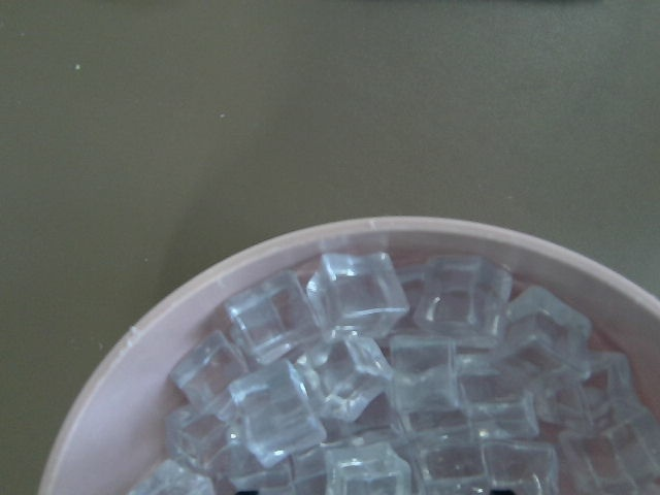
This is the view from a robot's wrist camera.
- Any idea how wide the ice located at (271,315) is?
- 2.7 cm
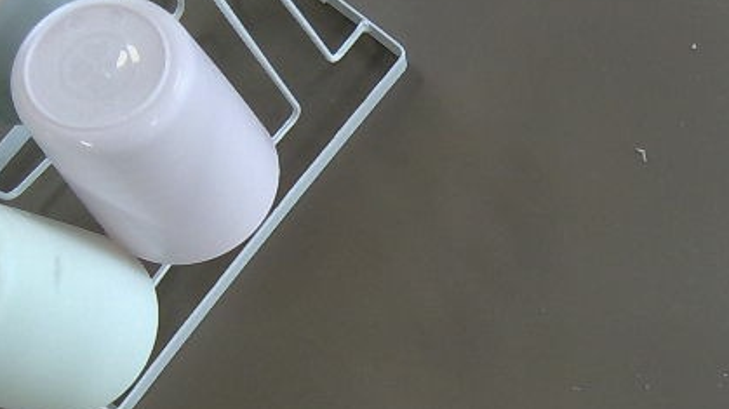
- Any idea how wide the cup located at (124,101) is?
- 6.1 cm
